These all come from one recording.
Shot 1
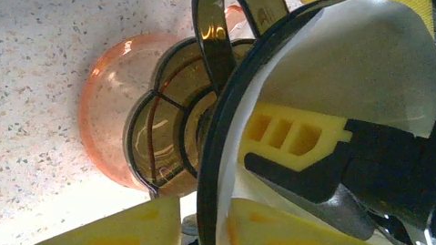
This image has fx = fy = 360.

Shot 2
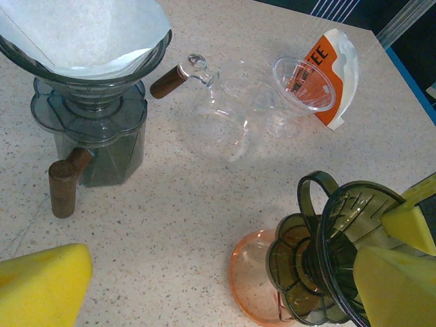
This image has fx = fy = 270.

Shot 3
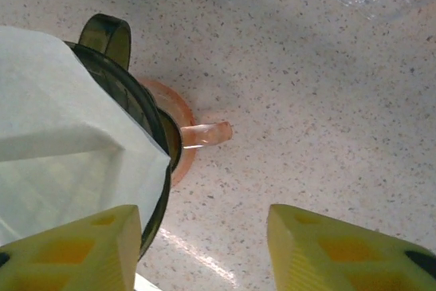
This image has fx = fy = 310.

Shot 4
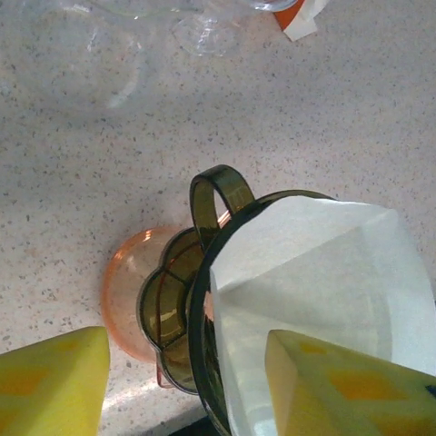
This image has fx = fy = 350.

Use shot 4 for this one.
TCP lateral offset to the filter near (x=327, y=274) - Right 7 cm.
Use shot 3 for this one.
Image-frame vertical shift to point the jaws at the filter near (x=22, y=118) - Up.
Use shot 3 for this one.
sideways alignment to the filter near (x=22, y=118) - Left 7 cm.
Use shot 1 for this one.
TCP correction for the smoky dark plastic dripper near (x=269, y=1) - Right 2 cm / up 5 cm.
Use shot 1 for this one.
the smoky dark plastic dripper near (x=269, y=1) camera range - 10 cm.
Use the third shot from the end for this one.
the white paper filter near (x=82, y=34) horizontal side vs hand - Left.
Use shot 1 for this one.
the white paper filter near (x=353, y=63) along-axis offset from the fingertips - 5 cm.
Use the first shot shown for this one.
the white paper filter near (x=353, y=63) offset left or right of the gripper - Right 5 cm.
